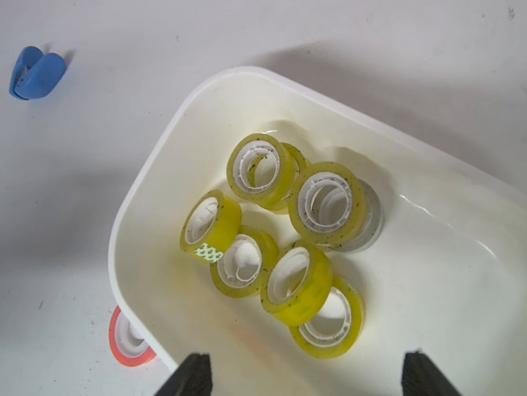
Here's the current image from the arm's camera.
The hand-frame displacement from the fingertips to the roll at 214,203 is 70 mm left, 34 mm down and 152 mm forward.
